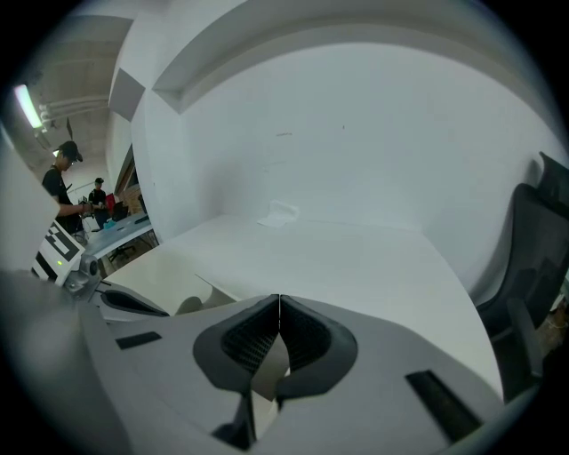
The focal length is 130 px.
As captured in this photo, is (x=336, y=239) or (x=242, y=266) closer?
(x=242, y=266)

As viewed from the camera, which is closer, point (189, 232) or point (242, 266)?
point (242, 266)

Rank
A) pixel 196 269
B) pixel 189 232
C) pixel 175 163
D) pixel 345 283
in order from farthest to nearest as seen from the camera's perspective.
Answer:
pixel 175 163, pixel 189 232, pixel 196 269, pixel 345 283

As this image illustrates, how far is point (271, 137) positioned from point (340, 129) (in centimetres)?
21.0

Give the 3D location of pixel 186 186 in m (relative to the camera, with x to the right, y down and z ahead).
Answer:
(-0.531, -0.226, 0.619)

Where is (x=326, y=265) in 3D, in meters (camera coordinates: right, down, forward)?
(0.084, 0.074, 0.251)

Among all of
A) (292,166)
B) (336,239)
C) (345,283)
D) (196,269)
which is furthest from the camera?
(292,166)

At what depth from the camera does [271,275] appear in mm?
240

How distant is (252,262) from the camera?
27.9cm

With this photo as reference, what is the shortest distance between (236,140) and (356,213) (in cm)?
48.4

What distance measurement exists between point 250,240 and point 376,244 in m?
0.329

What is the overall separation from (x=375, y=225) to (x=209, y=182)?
0.699 meters

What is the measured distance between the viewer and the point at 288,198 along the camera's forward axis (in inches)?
17.65

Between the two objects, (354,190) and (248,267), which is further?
(354,190)

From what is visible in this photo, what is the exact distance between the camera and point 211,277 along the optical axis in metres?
0.240

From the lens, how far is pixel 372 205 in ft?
1.142

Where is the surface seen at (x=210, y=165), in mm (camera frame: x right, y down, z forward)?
(-332, -279, 529)

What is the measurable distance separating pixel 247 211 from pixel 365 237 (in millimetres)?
440

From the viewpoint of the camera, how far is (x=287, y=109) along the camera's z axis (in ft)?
1.067

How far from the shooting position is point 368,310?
0.502 feet

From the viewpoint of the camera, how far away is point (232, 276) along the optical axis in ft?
0.796

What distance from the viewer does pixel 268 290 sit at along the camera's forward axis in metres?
0.210

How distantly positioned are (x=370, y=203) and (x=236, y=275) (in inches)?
15.57
